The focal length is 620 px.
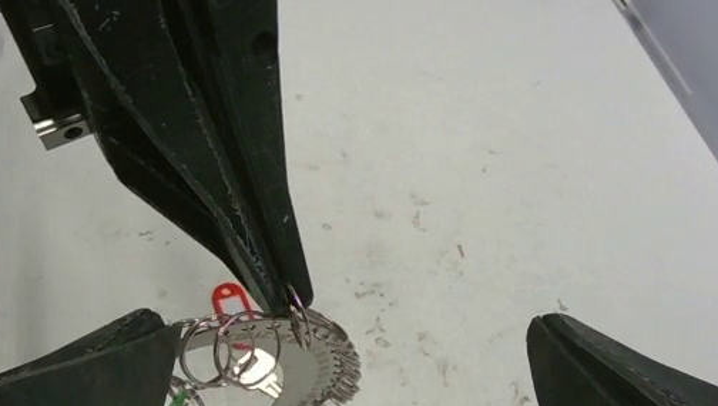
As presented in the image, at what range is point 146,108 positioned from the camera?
0.504ft

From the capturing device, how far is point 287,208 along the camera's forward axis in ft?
0.60

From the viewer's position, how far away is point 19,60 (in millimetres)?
487

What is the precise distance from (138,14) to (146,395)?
0.09 meters

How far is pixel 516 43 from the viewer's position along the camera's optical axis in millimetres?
698

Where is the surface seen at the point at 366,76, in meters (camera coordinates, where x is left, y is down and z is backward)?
(-0.008, -0.118, -0.593)

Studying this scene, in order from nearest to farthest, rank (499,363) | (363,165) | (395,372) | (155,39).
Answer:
1. (155,39)
2. (395,372)
3. (499,363)
4. (363,165)

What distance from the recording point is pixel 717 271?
22.29 inches

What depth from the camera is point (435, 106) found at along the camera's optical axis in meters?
0.59

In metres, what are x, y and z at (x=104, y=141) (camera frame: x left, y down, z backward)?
(0.078, -0.019, -0.192)

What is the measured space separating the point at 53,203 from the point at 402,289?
9.88 inches

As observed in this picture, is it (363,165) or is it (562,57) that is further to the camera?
(562,57)

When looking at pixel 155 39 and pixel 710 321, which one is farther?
pixel 710 321

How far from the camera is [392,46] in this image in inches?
24.92

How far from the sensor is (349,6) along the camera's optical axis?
652 mm

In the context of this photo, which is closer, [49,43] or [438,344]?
[49,43]

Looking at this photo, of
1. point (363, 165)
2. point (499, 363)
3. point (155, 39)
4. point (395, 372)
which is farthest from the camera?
point (363, 165)

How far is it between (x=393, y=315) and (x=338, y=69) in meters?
0.26

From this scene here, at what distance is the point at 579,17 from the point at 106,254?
0.63 metres

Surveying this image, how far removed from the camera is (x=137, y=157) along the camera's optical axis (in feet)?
0.63

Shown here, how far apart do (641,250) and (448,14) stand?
1.068ft

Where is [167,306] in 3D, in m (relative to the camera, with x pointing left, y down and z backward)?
(0.124, 0.068, -0.397)

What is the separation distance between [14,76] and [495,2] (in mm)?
514
